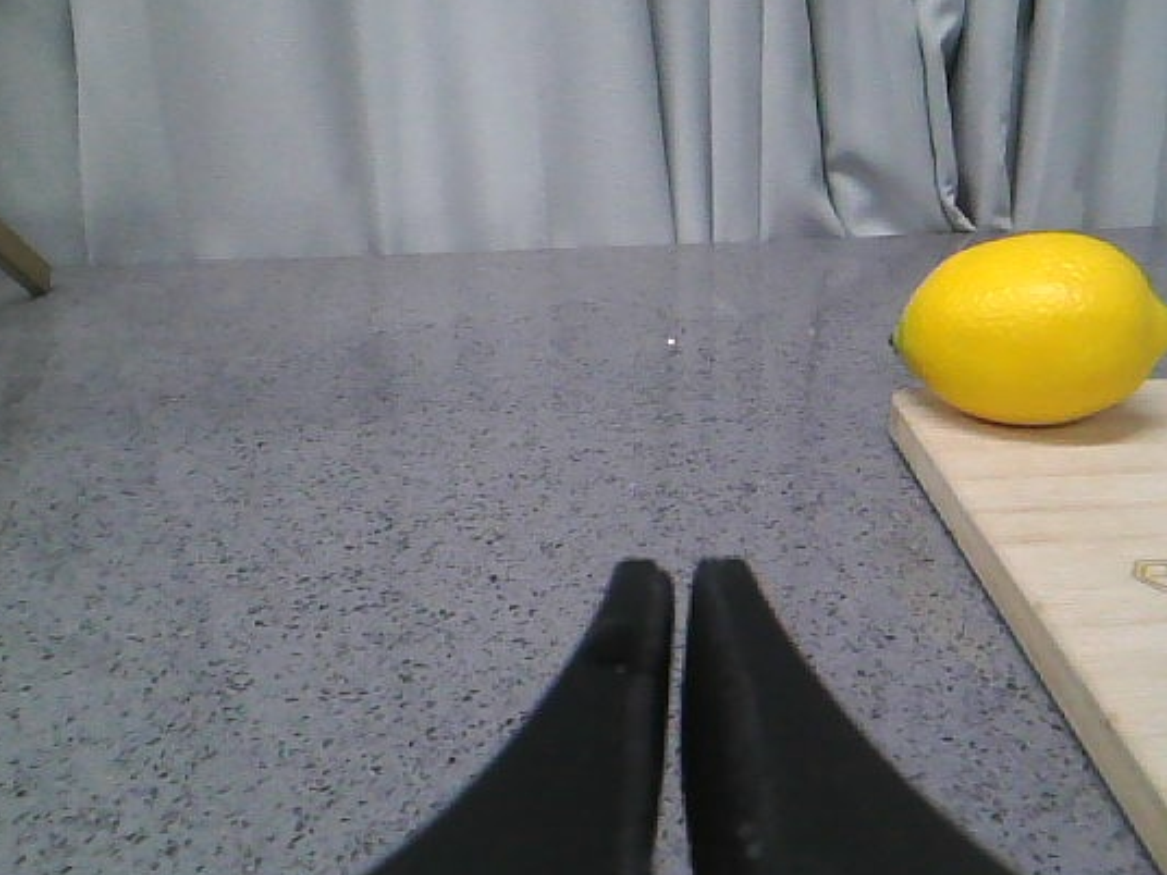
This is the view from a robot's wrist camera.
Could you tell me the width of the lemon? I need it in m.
Approximately 0.074 metres
